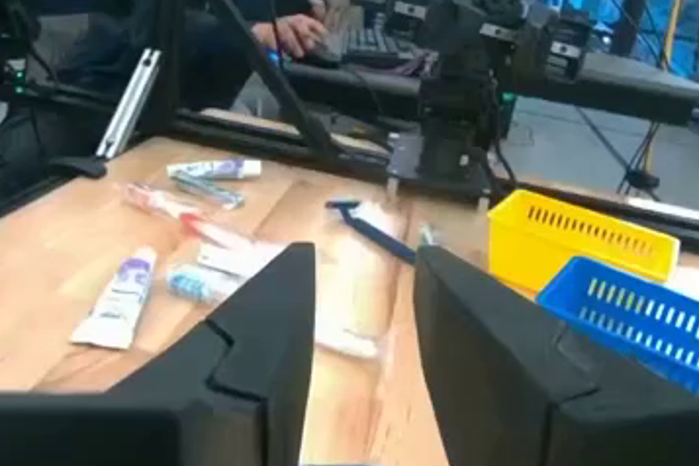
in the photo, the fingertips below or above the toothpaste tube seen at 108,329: above
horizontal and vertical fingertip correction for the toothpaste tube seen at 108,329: 141 mm to the left and 185 mm down
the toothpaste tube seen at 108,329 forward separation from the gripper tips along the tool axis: 240 mm
